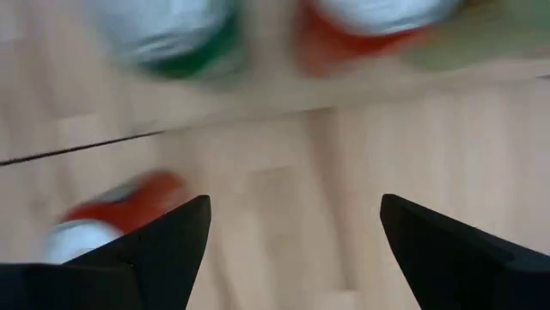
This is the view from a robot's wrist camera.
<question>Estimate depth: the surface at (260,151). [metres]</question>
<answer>The surface at (260,151) sits about 0.280 metres away.</answer>
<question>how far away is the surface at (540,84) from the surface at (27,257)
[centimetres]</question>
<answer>Around 55.2 centimetres, point to point.</answer>
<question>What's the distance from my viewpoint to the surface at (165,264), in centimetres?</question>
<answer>It's 7.2 centimetres away.</answer>
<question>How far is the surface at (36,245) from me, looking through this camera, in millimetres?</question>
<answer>Approximately 291 millimetres.</answer>
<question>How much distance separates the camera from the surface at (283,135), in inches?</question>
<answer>Depth: 10.9 inches.</answer>
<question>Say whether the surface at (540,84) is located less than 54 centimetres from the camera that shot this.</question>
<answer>yes</answer>
